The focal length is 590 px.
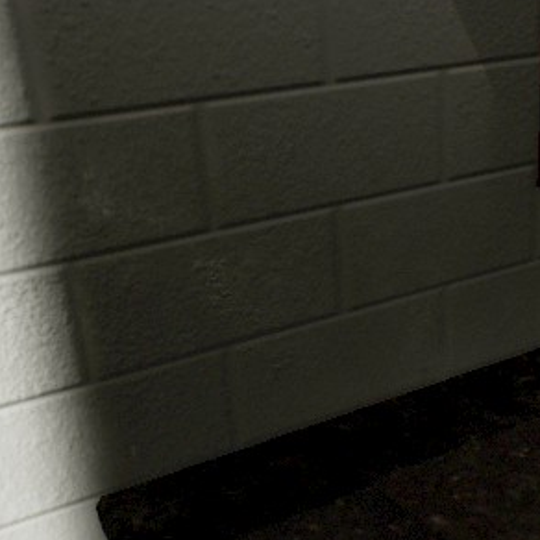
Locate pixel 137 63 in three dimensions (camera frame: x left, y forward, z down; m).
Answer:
(0.16, 0.72, -0.25)

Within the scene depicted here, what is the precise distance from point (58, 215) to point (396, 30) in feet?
1.80

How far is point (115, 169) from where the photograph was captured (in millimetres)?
723

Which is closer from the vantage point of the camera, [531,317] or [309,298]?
[309,298]

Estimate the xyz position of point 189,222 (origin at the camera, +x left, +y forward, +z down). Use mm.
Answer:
(112, 787, -61)

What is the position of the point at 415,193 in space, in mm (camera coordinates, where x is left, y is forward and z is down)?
(-211, 977, -114)

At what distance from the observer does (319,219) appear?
89 cm

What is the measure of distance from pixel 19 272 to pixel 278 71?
431mm

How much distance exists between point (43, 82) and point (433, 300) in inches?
27.4

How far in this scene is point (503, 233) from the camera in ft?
3.58

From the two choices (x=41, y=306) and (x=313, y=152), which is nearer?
(x=41, y=306)

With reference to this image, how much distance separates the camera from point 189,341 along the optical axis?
2.67ft

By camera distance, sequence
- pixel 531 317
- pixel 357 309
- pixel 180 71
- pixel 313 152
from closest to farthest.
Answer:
1. pixel 180 71
2. pixel 313 152
3. pixel 357 309
4. pixel 531 317

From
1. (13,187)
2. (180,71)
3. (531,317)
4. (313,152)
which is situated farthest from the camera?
(531,317)

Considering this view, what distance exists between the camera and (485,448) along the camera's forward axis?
2.85 feet

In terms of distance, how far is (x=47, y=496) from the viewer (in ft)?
2.43

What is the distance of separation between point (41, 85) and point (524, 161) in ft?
2.60

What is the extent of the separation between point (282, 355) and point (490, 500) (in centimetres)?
32

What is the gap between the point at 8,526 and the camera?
72 cm

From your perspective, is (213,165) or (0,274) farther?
(213,165)

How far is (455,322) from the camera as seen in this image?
42.2 inches

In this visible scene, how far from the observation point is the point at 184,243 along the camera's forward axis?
0.79 m

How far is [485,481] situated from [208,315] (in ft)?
1.34
